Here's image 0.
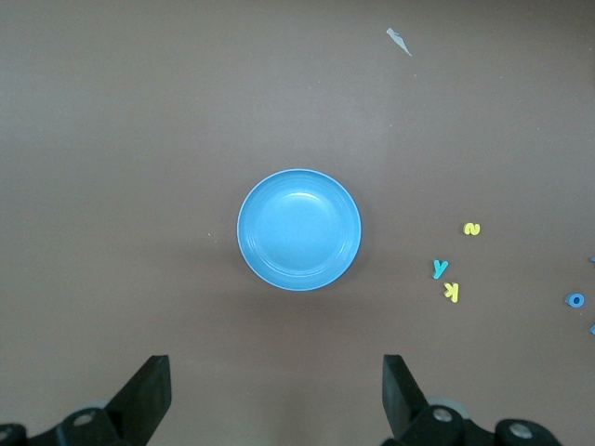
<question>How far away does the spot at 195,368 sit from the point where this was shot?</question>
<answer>64.0 centimeters</answer>
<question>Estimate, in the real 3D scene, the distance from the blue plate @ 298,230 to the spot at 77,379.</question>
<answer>48.9 centimeters</answer>
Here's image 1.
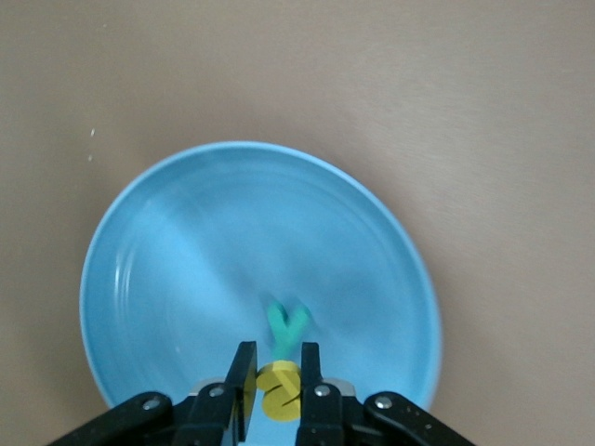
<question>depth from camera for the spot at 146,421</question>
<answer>10.2 centimeters</answer>
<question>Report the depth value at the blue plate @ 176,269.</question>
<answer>21.7 centimeters</answer>
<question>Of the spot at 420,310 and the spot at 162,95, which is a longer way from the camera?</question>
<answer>the spot at 162,95</answer>
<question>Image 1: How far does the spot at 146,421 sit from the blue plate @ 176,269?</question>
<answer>12.3 centimeters</answer>
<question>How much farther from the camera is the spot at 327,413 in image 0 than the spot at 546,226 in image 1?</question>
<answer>46.4 centimeters</answer>
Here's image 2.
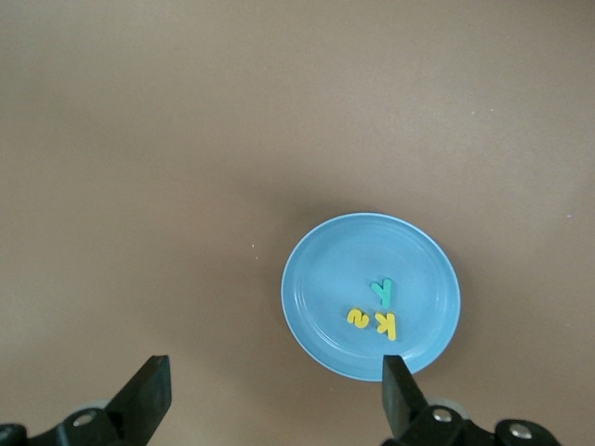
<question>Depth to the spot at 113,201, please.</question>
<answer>49.2 centimeters</answer>
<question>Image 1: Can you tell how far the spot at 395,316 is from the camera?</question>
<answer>19.2 centimeters</answer>
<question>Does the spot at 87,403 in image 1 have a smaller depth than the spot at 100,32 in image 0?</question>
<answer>yes</answer>
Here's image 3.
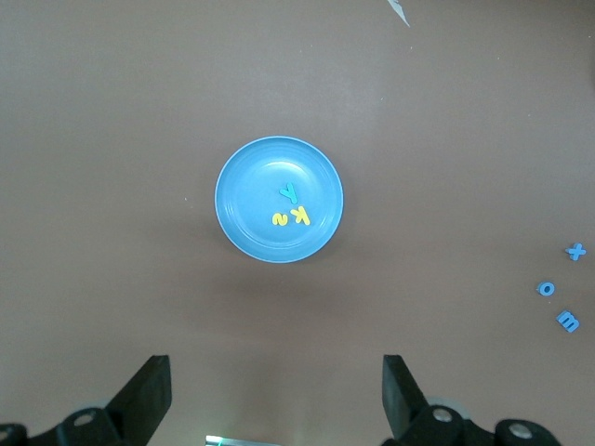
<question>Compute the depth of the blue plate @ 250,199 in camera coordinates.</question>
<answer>57.5 centimeters</answer>
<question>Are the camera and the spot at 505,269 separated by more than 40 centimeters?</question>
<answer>yes</answer>
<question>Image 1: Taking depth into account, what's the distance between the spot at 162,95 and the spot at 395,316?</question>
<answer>18.4 centimeters</answer>
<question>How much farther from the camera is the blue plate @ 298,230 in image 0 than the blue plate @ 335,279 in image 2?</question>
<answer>17.1 centimeters</answer>
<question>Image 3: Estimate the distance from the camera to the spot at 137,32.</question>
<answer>52.8 centimeters</answer>
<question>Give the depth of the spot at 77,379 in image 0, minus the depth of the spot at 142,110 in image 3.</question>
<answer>9.9 centimeters</answer>
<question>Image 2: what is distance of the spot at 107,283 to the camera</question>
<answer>51.8 centimeters</answer>
